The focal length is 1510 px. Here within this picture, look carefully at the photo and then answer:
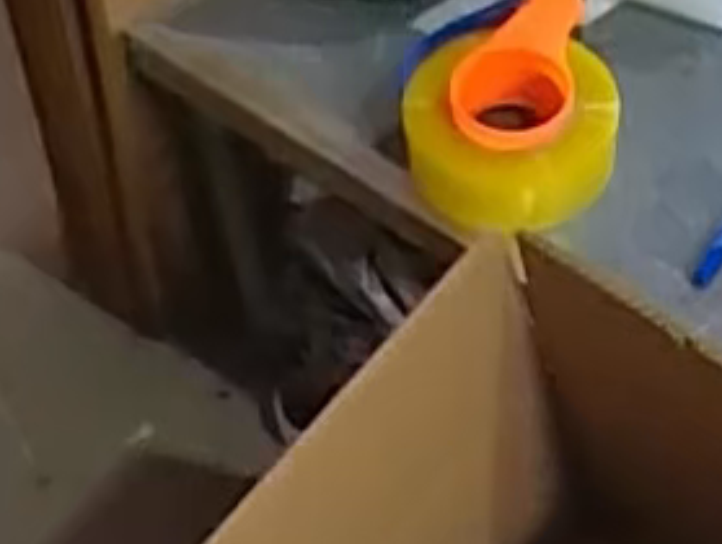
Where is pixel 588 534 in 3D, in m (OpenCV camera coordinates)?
(0.155, 0.179, 1.019)

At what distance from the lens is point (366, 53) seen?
1.10m

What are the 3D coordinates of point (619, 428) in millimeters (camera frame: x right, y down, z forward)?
(149, 91, 865)

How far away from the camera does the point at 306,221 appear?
1.10 metres

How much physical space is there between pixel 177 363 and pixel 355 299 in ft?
0.96

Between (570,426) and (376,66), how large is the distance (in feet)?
1.16

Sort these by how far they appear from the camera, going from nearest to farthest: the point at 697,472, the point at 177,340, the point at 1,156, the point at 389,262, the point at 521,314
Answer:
the point at 521,314
the point at 697,472
the point at 389,262
the point at 177,340
the point at 1,156

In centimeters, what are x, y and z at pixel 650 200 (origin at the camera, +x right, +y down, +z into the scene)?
(19.1, -4.7, 99.0)

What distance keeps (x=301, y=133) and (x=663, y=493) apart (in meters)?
0.33

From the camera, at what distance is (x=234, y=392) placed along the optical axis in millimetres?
1370

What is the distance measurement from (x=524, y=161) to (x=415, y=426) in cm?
18.2

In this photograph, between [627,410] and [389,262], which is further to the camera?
[389,262]

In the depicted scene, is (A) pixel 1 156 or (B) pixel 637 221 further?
(A) pixel 1 156

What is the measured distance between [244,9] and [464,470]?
39.8 cm

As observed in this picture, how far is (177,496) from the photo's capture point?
4.620ft

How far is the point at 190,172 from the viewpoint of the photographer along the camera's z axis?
1.17m

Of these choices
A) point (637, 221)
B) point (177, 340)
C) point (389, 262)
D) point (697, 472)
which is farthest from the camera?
point (177, 340)

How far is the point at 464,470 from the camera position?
0.88 meters

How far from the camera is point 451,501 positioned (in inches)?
35.56

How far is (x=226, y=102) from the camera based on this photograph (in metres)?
1.03

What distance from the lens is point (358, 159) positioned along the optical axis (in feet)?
3.25

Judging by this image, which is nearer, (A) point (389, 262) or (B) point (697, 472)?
(B) point (697, 472)

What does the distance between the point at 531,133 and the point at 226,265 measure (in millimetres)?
376
